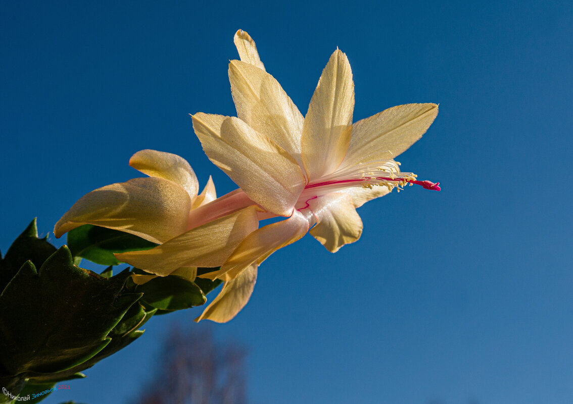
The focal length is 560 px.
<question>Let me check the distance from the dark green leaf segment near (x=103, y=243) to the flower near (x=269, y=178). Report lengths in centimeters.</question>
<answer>4.1</answer>
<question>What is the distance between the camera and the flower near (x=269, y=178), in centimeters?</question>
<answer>9.6</answer>
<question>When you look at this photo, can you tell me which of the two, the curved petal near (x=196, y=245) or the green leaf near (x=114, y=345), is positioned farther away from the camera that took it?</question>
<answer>green leaf</answer>
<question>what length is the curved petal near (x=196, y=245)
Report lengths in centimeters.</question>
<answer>2.2</answer>
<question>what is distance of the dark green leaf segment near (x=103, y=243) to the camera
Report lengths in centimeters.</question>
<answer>11.4</answer>
